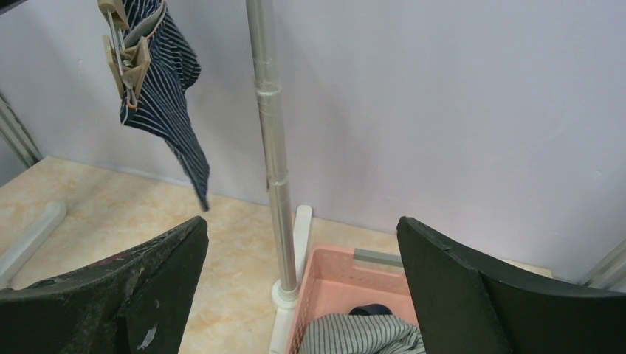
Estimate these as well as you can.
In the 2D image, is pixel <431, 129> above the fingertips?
Yes.
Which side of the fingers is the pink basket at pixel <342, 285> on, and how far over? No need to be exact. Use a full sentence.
Seen from the wrist camera, the pink basket at pixel <342, 285> is offset from the fingertips by 5 cm to the right.
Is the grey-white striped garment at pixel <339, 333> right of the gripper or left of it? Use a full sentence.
To line up with the grey-white striped garment at pixel <339, 333>, the gripper must shift right.
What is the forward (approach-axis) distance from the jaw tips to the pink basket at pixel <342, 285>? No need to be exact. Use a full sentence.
The fingertips would draw level with the pink basket at pixel <342, 285> after a forward move of 13 cm.
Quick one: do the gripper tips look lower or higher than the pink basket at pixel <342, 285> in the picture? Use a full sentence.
The gripper tips are higher in the picture.
